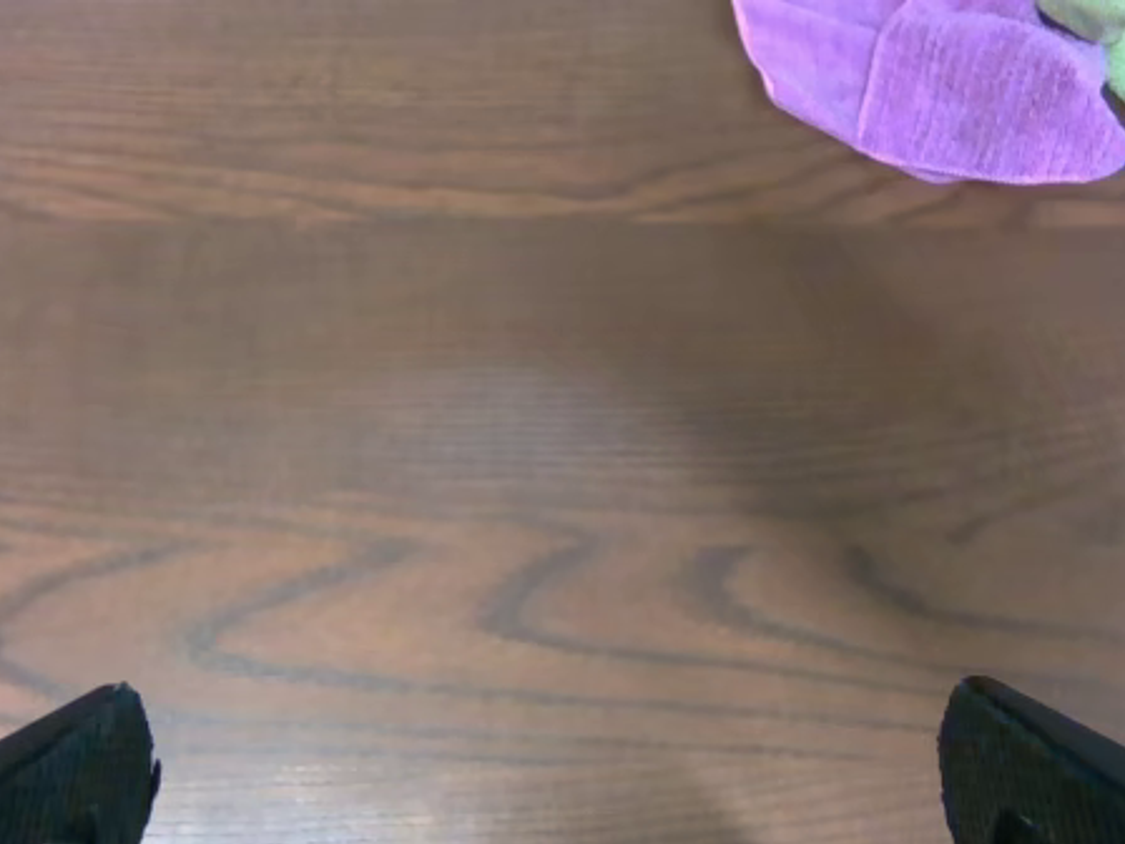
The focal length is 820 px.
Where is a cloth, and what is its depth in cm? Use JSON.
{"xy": [942, 84], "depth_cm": 42.6}
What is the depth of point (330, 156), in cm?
45.6
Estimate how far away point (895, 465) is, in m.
0.403
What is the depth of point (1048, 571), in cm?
38.7
